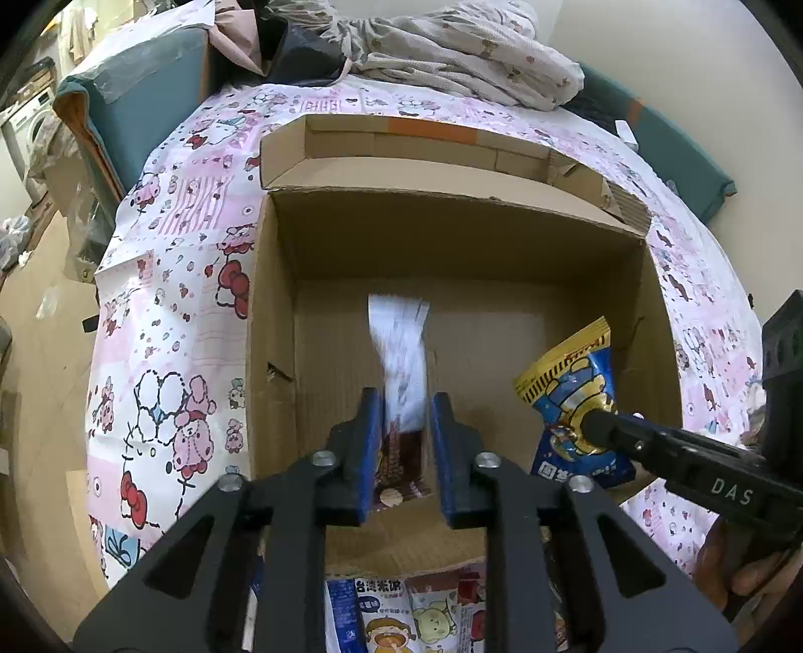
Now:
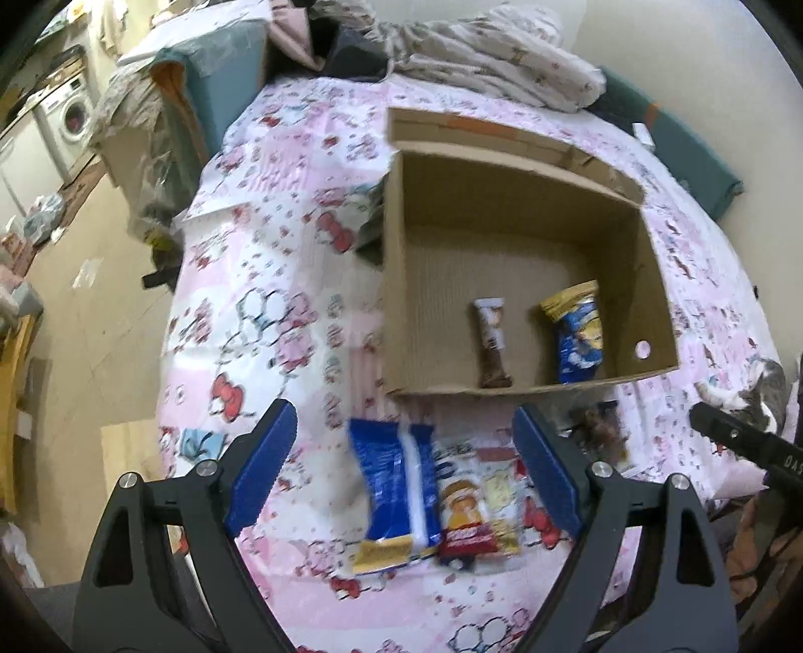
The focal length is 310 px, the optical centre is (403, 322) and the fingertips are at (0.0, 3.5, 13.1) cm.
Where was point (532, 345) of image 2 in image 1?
[496, 442]
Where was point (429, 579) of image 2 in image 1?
out of view
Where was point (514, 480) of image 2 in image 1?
[457, 607]
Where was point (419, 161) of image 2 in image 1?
[311, 201]
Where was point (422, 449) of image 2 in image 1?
[338, 582]
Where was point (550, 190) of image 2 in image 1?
[518, 220]
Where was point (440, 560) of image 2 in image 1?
out of view
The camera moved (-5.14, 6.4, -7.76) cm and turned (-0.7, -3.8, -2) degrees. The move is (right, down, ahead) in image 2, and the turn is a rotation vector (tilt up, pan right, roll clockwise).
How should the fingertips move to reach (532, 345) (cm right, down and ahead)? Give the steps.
Match in image 1: (496, 442)
Lens distortion: small
Without the rotation = (496, 442) rotated by (0.7, 3.8, 2) degrees = (514, 444)
Disparity in y = 444 - 345 = 99 px
Pixels from centre = 444 - 322 = 122 px
Depth = (focal length * move down - pixels from centre * move ahead) / disparity = (310 * 6.4 - 122 * (-7.76)) / 99 = (1984 - (-946.72)) / 99 = 2930.72 / 99 = 29.6 cm
Right of the camera ≈ 13.2 cm
Down from the camera ≈ 2.4 cm
From the fingertips = (right, down, depth) - fingertips = (13.2, 2.4, 29.6) - (0.0, 3.5, 13.1) = (13.2, -1.1, 16.5) cm
Would closing now pinch that exact spot? no
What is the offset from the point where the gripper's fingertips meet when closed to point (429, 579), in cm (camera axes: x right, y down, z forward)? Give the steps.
Match in image 1: out of view, so can't triangulate
Depth by eye ≈ 17.7 cm
Right of the camera ≈ 2.0 cm
Down from the camera ≈ 19.9 cm
From the fingertips = (right, down, depth) - fingertips = (2.0, 19.9, 17.7) - (0.0, 3.5, 13.1) = (2.0, 16.4, 4.6) cm
Would closing now pinch that exact spot? no
